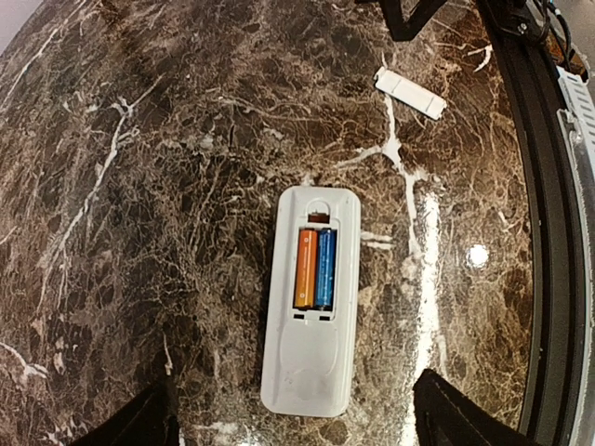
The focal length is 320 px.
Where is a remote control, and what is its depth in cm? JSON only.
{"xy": [307, 371], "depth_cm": 15.3}
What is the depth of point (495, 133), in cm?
21.1
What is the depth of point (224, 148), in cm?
22.1
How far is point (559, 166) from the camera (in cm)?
19.9
